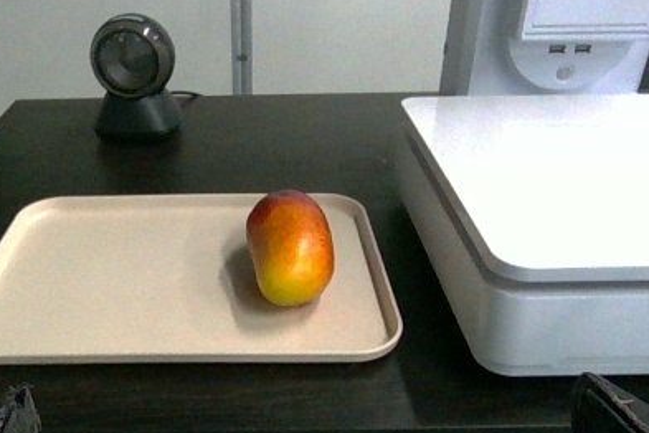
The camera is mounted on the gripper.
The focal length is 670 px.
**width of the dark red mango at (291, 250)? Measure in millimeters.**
approx. 58 mm

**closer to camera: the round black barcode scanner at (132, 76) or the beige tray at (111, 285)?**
the beige tray

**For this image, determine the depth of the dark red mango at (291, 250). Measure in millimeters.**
approx. 444 mm

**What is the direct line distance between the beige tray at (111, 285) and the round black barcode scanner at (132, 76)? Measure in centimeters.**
approx. 31.3 cm

